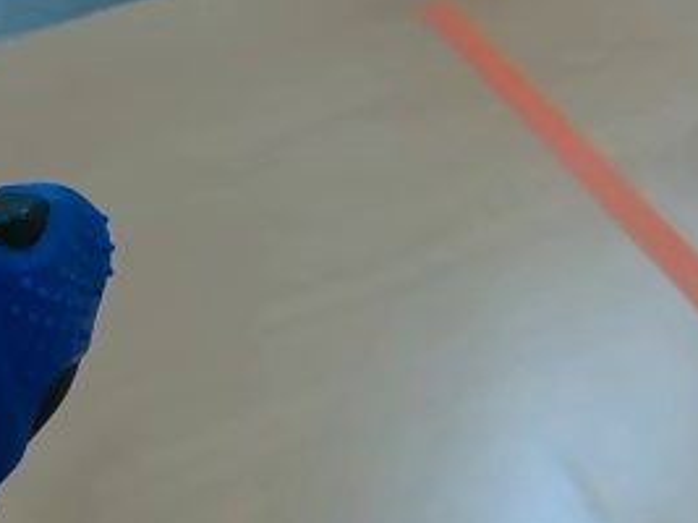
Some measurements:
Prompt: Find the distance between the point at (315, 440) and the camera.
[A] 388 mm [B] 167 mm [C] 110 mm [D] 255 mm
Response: A

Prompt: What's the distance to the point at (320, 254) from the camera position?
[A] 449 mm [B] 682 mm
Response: A

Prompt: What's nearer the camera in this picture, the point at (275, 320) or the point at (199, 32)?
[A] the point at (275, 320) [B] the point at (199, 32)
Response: A

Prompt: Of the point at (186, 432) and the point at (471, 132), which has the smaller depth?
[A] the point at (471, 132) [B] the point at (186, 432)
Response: B

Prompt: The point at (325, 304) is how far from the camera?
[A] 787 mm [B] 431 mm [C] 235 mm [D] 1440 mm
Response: B

